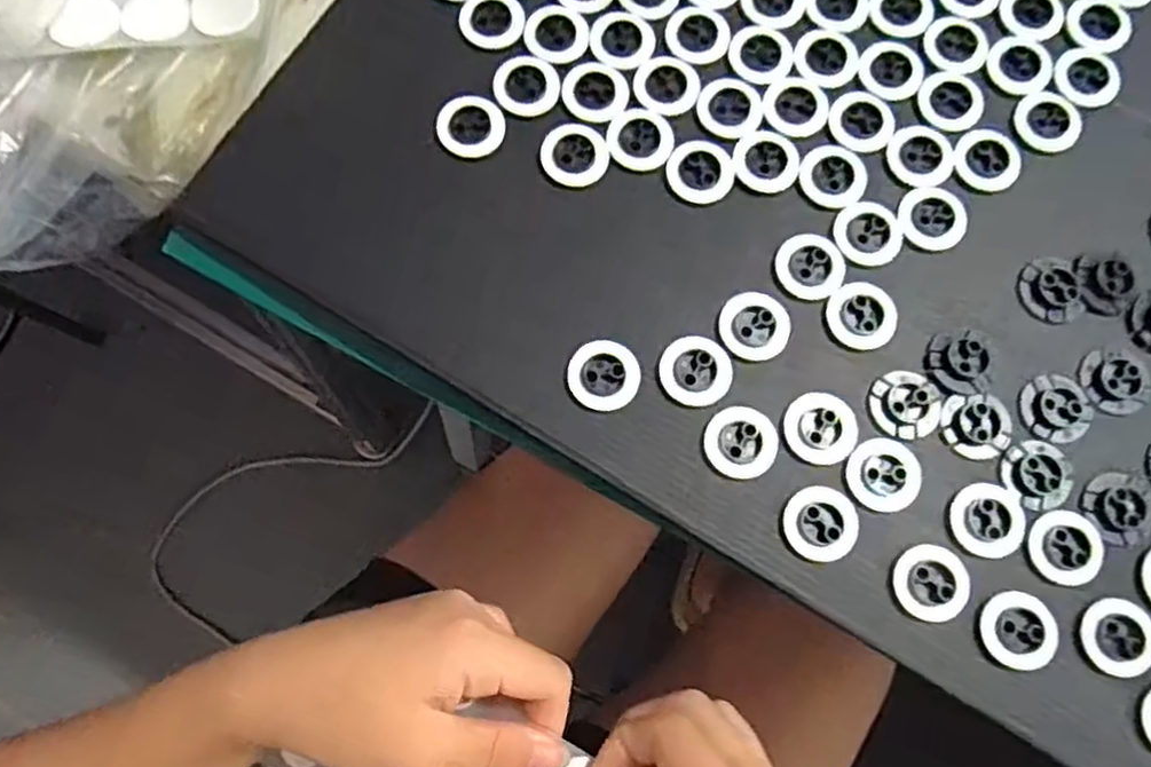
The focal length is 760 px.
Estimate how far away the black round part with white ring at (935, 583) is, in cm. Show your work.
Edges: (890, 583), (970, 583)
Real size ≈ 3.0 cm
Apparent size = 970 - 890 = 80 px
Depth = focal length · real size / apparent size = 760 · 3.0 / 80 = 28.5 cm
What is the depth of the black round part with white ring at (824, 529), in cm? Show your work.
Edges: (780, 525), (859, 525)
Real size ≈ 3.0 cm
Apparent size = 859 - 780 = 79 px
Depth = focal length · real size / apparent size = 760 · 3.0 / 79 = 28.9 cm
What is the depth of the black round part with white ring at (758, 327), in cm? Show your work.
Edges: (716, 327), (791, 327)
Real size ≈ 3.0 cm
Apparent size = 791 - 716 = 75 px
Depth = focal length · real size / apparent size = 760 · 3.0 / 75 = 30.4 cm
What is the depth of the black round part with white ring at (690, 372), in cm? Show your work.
Edges: (657, 372), (733, 372)
Real size ≈ 3.0 cm
Apparent size = 733 - 657 = 76 px
Depth = focal length · real size / apparent size = 760 · 3.0 / 76 = 30.0 cm
